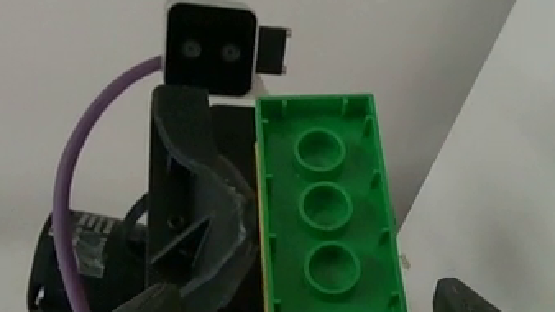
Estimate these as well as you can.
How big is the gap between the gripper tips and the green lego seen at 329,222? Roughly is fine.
I estimate 2 centimeters.
